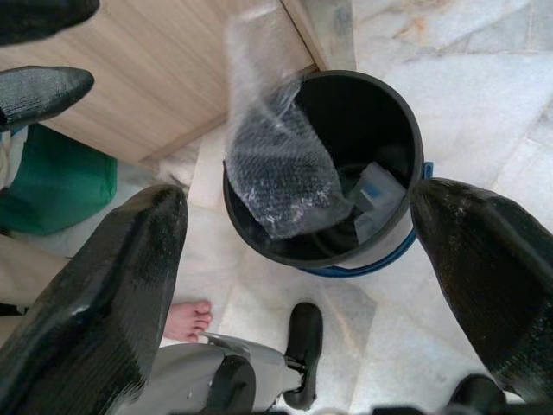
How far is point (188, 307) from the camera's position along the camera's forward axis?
78.7cm

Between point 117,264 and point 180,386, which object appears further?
point 180,386

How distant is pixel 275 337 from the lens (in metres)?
0.733

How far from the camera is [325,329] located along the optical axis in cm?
69.0

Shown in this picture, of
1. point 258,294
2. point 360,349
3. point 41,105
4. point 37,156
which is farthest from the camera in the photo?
point 37,156

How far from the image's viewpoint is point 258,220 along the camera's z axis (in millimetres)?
555

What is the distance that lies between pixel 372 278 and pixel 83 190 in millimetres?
816

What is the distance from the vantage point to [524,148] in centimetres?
62.7

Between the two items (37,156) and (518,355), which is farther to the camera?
(37,156)

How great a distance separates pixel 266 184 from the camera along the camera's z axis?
54.3 cm

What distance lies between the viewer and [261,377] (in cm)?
43.0

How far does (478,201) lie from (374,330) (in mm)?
632

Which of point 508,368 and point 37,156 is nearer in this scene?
point 508,368

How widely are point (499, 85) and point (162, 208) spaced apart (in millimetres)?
784

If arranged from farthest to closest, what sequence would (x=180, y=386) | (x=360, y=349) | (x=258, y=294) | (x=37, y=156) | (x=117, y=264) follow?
(x=37, y=156) > (x=258, y=294) > (x=360, y=349) > (x=180, y=386) > (x=117, y=264)

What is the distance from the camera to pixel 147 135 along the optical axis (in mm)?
844

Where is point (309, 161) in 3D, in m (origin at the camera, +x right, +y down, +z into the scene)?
(0.053, -0.074, 0.560)

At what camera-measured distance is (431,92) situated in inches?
28.57

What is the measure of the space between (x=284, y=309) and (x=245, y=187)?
0.323 metres

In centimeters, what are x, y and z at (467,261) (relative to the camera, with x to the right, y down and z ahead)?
(4.1, 1.1, 7.6)

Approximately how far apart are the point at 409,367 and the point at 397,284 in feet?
0.461

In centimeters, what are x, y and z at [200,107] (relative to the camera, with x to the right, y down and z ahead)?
(-17.3, -22.9, 80.1)

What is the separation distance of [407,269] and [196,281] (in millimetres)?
491
